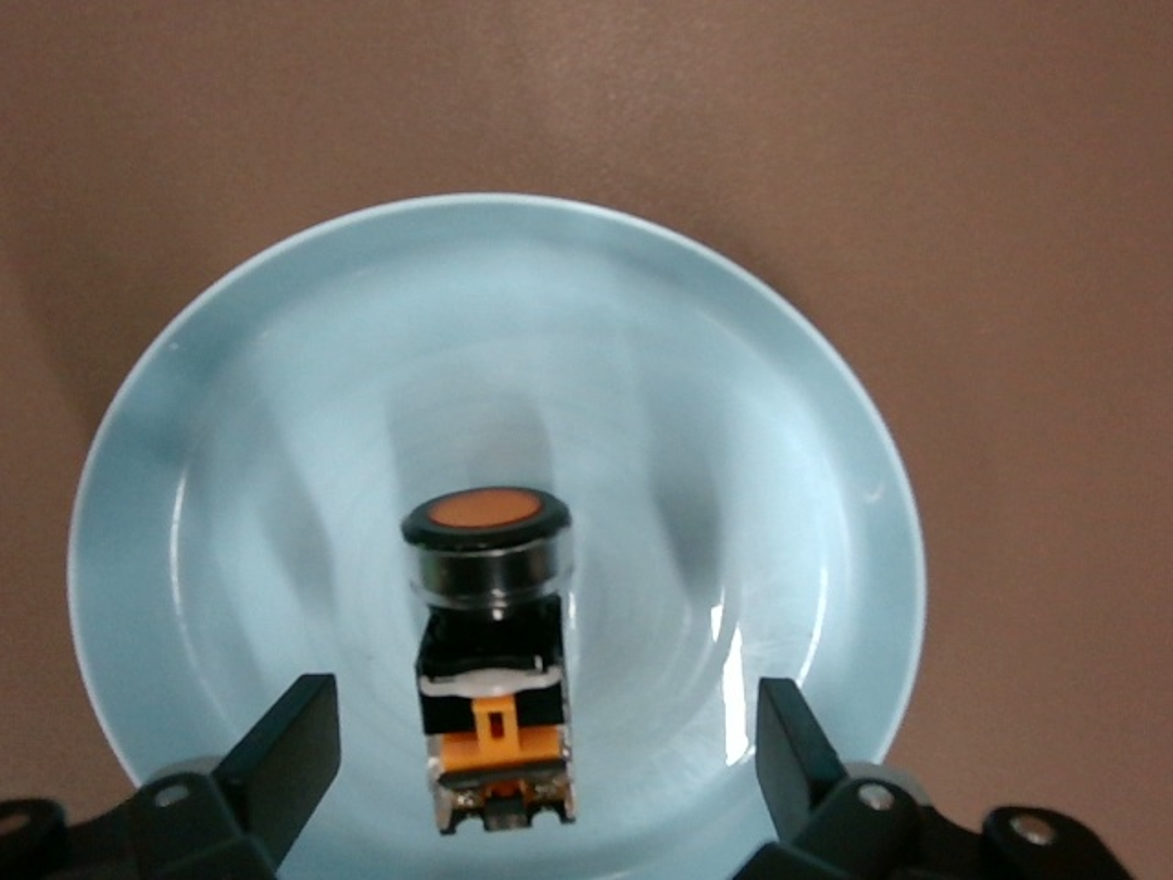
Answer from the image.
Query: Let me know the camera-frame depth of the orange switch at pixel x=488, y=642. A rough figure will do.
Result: Close to 14 centimeters.
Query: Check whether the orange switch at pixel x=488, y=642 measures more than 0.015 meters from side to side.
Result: yes
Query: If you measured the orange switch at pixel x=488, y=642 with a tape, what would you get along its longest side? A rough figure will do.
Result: 7 centimeters end to end.
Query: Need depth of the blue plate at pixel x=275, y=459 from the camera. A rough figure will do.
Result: It's about 16 centimeters away.
